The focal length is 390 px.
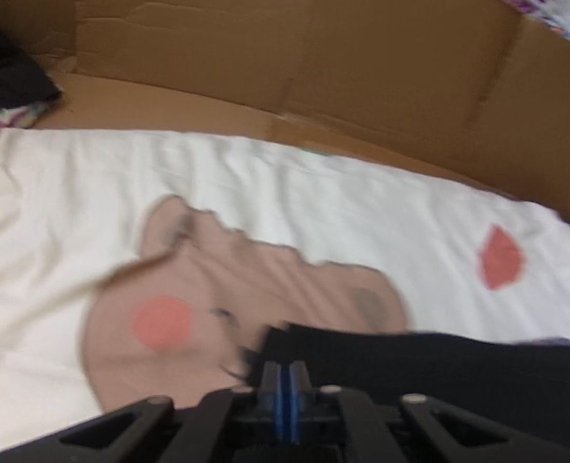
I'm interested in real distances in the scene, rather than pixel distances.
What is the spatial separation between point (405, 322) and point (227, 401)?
7.35 inches

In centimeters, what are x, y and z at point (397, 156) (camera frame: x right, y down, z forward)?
(12.6, -8.7, 41.7)

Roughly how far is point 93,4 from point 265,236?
0.364 metres

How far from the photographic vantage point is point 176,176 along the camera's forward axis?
0.292 meters

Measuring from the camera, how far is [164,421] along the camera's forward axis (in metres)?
0.080

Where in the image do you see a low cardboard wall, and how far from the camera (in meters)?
(287, 44), 0.369 meters

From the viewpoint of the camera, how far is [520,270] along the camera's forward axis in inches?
12.16

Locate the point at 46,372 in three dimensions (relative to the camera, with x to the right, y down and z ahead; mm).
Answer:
(-134, 74, 173)

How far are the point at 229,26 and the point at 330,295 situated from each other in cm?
30.0

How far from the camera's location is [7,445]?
0.463 feet

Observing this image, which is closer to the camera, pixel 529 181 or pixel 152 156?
pixel 152 156

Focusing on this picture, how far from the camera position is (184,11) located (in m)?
0.361

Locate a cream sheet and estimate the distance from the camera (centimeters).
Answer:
(52, 226), 23.8 centimeters

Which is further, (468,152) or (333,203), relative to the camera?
(468,152)

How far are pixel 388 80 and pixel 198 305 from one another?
0.298m

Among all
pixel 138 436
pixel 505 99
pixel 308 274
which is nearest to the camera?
pixel 138 436

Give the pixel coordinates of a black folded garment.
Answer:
[443,377]

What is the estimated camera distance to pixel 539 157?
382 mm

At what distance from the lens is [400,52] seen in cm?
34.6

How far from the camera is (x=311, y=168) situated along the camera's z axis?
1.105ft
